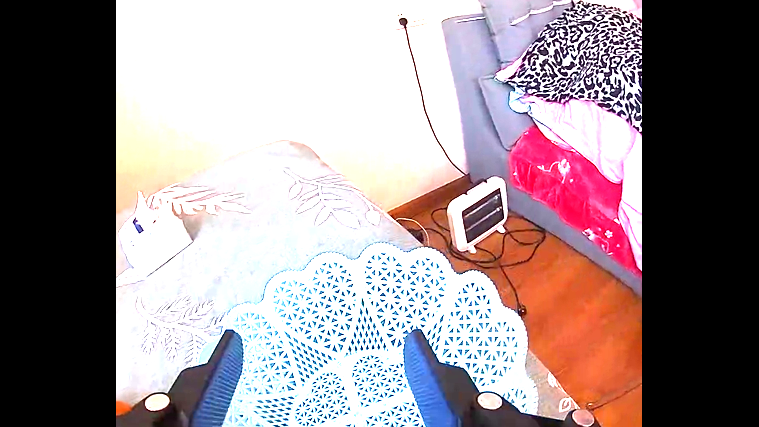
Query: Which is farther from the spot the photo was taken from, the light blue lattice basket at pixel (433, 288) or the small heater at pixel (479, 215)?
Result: the small heater
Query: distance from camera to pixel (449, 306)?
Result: 0.214m
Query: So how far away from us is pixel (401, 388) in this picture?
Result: 0.204m
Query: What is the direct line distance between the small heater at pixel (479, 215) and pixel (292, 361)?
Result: 1.221m
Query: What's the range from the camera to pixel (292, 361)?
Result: 0.233m
